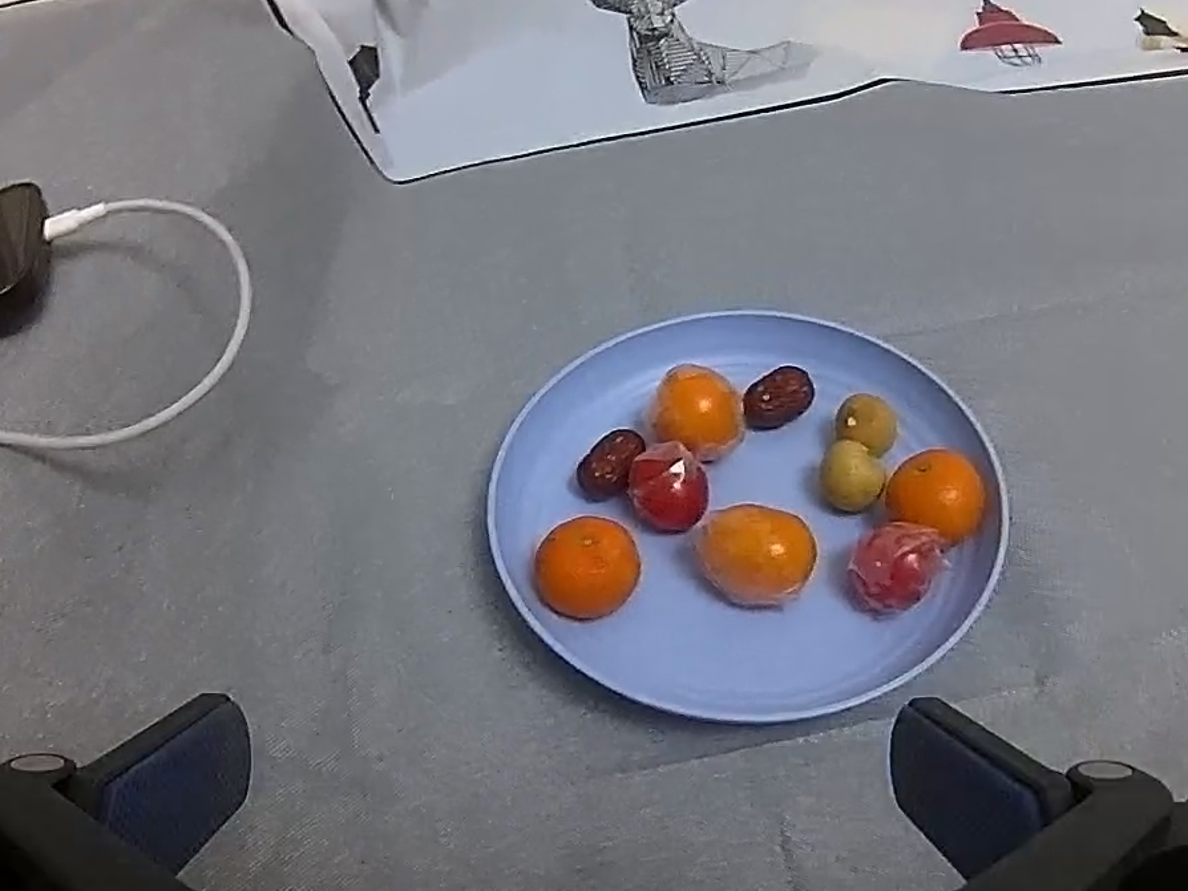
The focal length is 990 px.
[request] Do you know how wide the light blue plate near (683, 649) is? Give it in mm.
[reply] About 196 mm
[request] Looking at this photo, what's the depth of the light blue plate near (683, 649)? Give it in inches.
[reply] About 13.7 in
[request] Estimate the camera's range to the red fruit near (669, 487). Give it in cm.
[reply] About 36.9 cm
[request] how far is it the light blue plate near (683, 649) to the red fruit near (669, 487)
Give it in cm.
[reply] About 6.1 cm
